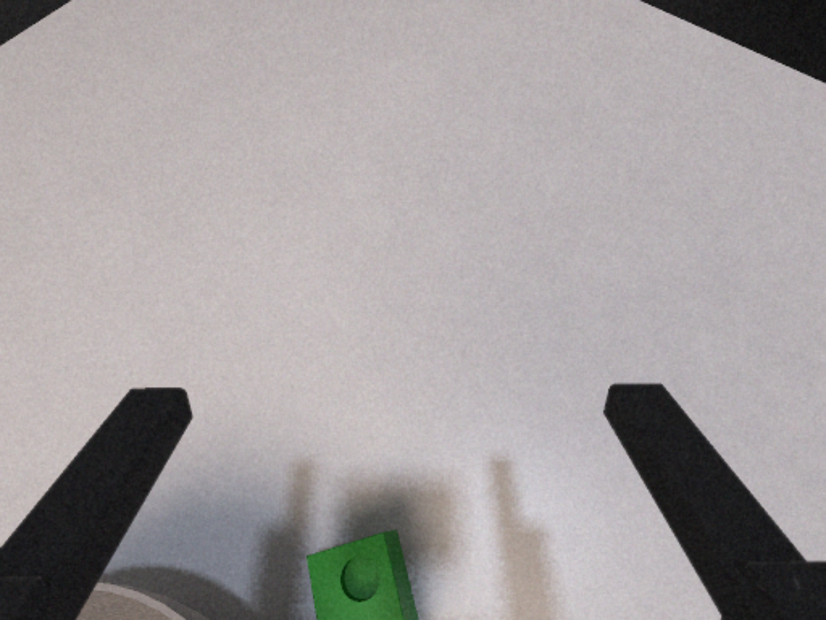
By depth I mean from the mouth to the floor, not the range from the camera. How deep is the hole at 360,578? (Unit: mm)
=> 9
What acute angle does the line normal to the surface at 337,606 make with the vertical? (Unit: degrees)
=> 0
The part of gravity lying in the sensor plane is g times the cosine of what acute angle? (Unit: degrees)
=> 66
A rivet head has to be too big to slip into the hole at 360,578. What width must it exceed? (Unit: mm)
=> 21
